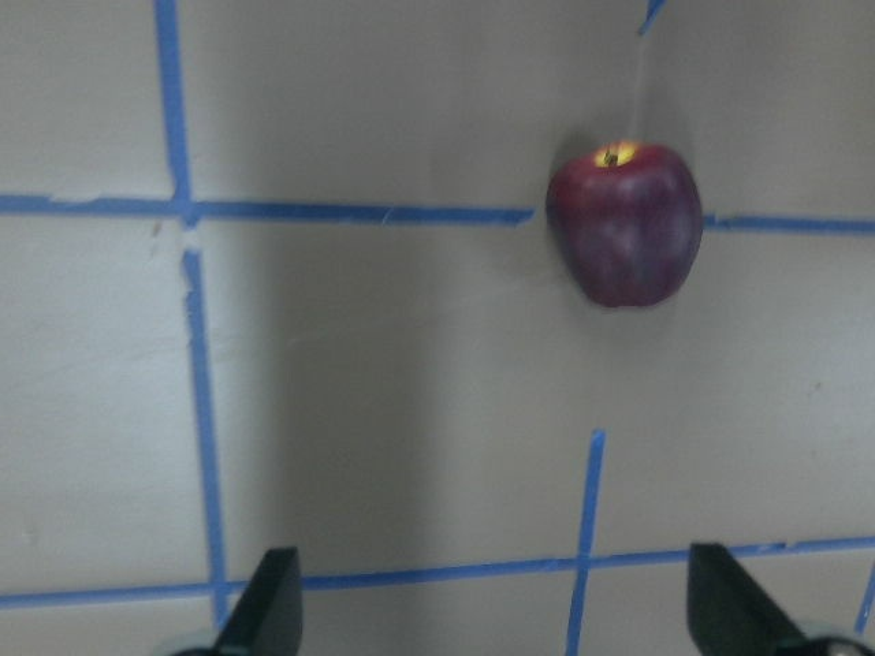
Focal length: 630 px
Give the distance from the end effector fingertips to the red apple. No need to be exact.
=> 19 centimeters
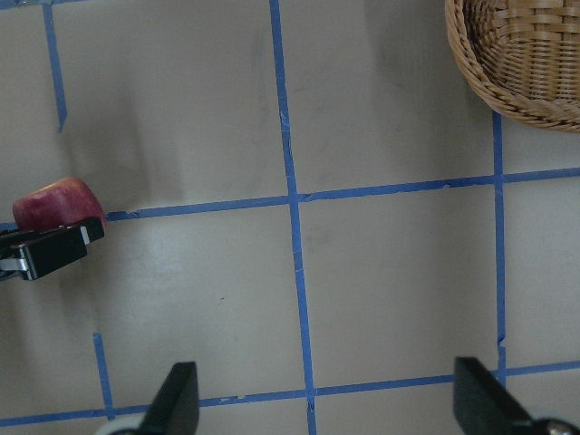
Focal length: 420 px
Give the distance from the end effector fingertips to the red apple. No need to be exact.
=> 34 centimeters
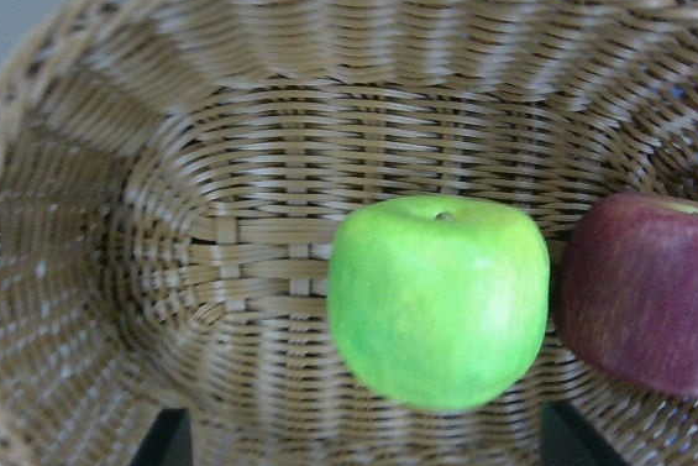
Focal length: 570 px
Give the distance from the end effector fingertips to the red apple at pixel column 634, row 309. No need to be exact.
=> 11 centimeters
